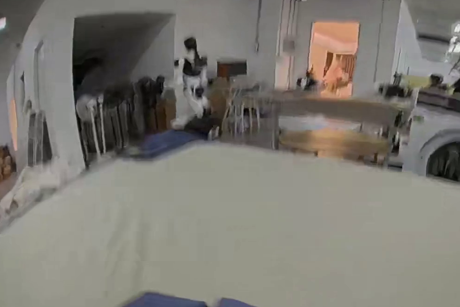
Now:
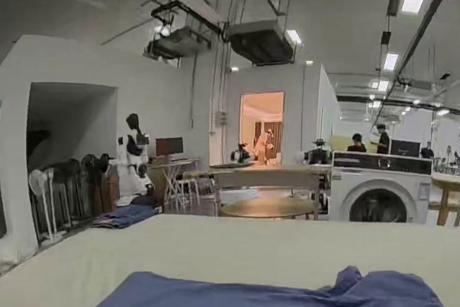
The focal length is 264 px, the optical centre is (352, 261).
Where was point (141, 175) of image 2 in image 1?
[198, 97]
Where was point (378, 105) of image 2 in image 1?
[459, 49]
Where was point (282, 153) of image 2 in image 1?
[354, 84]
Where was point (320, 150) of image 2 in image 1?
[396, 84]
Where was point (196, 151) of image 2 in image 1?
[260, 75]
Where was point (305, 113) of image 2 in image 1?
[381, 47]
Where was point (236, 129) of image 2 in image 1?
[305, 56]
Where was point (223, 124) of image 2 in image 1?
[291, 49]
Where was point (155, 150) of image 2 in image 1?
[216, 72]
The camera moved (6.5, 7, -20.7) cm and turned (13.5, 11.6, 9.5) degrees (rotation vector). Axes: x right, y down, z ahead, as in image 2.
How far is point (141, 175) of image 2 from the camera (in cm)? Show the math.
In image 1: (198, 97)
Lens distortion: too large to triangulate
Depth by eye ≈ 282.0 cm
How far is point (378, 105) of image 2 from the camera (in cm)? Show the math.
In image 1: (459, 49)
Lens distortion: too large to triangulate
Depth by eye ≈ 759.9 cm
